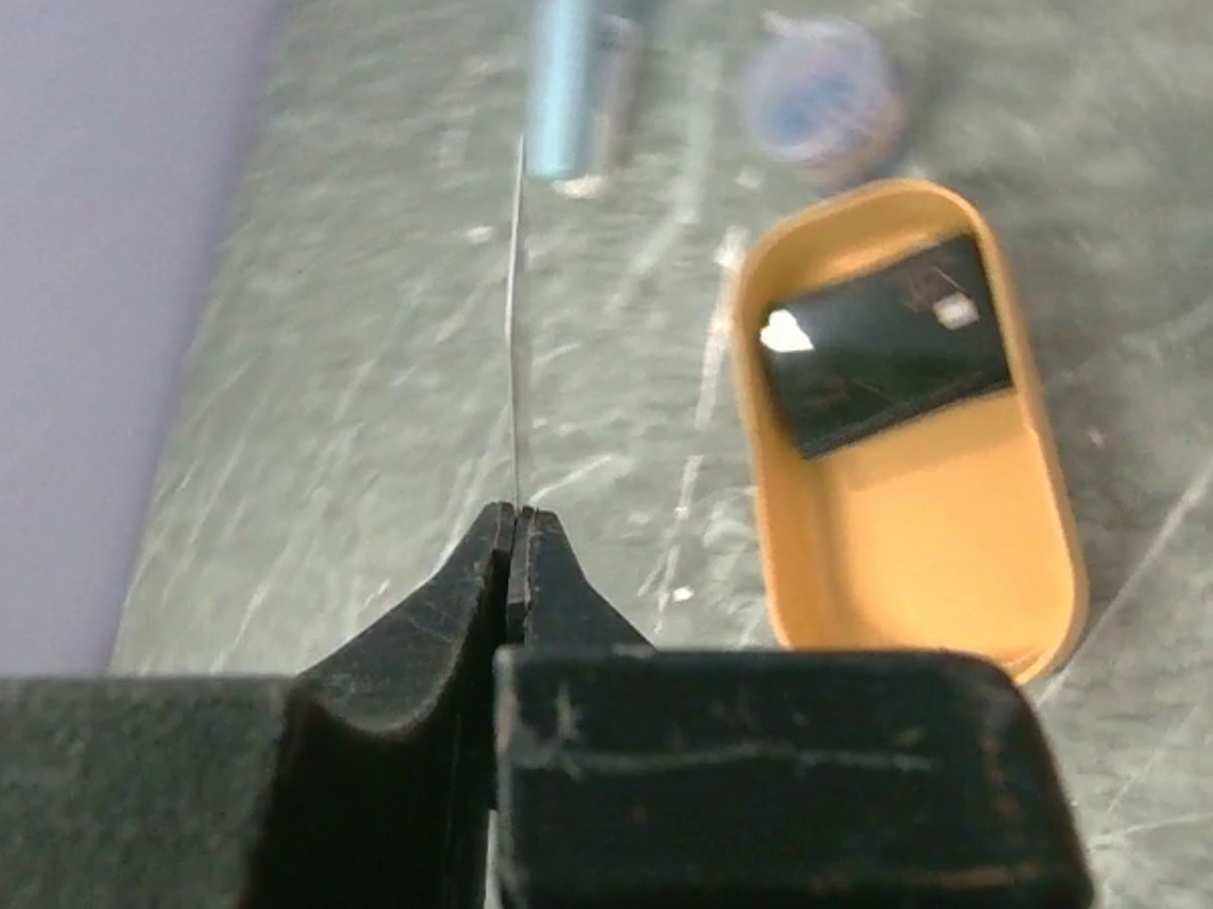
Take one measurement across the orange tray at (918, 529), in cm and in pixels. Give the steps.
True span ~ 10.5 cm
Opposite edges: (751, 465), (1045, 416)
Span in pixels = sqrt((1045 - 751)**2 + (465 - 416)**2) = 298 px
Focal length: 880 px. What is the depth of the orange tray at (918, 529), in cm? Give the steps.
Depth = focal length * true span / span in pixels = 880 * 10.5 / 298 = 31.0 cm
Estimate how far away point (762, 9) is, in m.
0.451
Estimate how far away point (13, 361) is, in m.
0.662
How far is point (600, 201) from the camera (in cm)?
49.1
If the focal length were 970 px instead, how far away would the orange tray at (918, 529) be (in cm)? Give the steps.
Depth = focal length * true span / span in pixels = 970 * 10.5 / 298 = 34.2 cm
